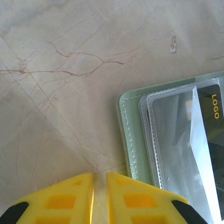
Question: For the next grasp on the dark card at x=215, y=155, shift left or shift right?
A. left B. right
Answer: B

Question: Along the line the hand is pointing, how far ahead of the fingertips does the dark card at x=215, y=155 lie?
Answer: 0.8 in.

